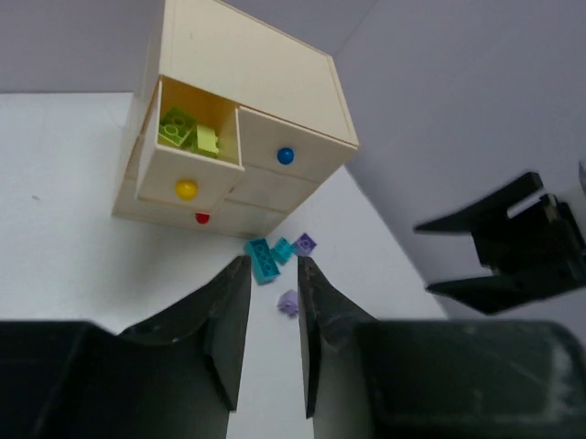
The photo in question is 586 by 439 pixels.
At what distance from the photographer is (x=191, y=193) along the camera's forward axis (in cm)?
30.9

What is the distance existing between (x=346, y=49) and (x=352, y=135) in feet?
1.595

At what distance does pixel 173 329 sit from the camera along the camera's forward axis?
72 millimetres

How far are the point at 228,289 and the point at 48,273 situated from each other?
39.1cm

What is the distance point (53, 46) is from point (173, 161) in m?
0.335

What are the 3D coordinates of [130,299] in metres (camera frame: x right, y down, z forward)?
(-0.188, 0.093, 0.433)

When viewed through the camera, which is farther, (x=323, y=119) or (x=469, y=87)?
(x=469, y=87)

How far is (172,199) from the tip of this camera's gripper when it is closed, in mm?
204

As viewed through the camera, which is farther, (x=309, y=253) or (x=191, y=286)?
(x=309, y=253)

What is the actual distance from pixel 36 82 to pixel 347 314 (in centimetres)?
58.7

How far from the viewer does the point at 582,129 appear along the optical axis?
1.854ft

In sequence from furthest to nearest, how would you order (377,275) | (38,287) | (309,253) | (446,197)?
1. (446,197)
2. (377,275)
3. (309,253)
4. (38,287)

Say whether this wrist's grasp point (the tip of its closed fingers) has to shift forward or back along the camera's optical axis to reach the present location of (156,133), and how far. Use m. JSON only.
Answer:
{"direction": "forward", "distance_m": 0.128}

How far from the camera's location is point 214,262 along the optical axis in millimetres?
521

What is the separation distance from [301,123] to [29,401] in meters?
0.374

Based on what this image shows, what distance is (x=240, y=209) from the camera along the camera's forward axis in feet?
1.641

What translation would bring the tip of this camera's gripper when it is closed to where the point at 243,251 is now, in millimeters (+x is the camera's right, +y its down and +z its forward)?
(-61, 28, 405)

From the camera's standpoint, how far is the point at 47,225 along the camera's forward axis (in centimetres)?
42.5

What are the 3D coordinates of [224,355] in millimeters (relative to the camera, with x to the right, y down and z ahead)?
(-16, 35, 95)

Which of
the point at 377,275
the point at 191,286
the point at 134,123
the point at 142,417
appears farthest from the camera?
the point at 377,275

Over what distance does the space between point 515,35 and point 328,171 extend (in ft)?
1.447

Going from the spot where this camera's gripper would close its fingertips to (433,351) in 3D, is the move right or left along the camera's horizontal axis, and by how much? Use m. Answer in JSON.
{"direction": "right", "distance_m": 0.018}

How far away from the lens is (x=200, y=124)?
14.41 inches

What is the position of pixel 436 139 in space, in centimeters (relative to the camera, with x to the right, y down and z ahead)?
(30.3, -16.9, 72.3)

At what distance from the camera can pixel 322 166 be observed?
43.7 centimetres

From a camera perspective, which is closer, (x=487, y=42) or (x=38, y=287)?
(x=38, y=287)

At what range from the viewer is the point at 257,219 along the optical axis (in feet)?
1.735
